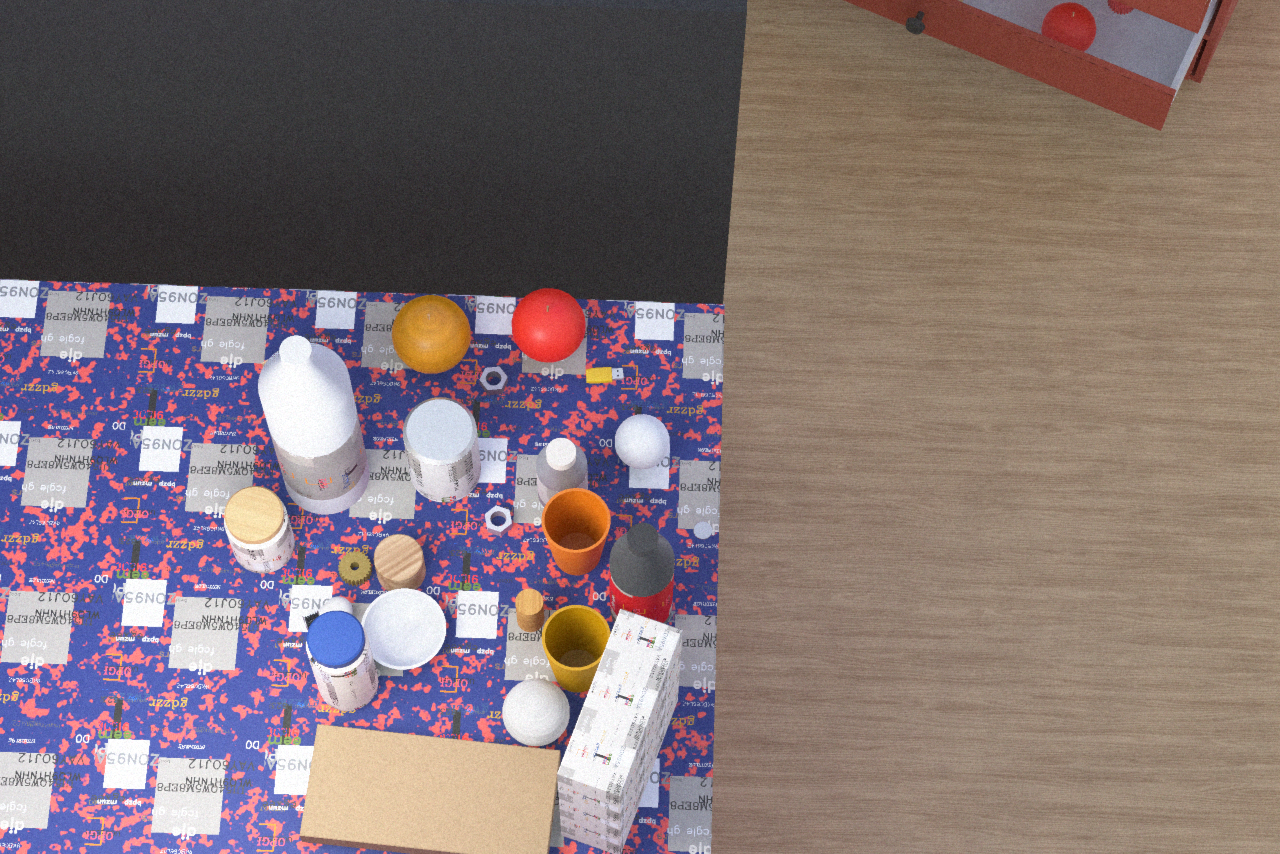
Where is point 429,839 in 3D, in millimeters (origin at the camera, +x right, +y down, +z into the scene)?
(-205, 401, 2733)

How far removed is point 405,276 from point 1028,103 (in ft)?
3.361

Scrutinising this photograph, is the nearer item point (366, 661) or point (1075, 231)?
point (366, 661)

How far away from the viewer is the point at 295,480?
9.255ft

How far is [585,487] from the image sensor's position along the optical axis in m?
2.863

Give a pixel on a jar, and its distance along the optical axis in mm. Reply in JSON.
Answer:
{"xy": [342, 660], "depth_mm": 2676}

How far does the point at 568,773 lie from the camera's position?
2559mm

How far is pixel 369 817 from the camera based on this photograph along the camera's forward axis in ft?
8.992

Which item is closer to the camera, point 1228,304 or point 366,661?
point 366,661

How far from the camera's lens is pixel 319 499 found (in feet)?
9.358

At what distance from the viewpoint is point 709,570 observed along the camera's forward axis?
287.1cm

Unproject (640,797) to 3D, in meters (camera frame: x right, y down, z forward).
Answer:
(0.000, 0.364, 2.761)

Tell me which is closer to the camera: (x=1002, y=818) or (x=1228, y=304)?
(x=1002, y=818)

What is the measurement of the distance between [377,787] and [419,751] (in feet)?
0.178

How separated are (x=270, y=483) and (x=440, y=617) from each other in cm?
24.0

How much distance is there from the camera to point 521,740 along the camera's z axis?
276.0 centimetres

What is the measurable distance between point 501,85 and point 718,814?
1.054 m

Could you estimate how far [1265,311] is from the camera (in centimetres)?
387.6
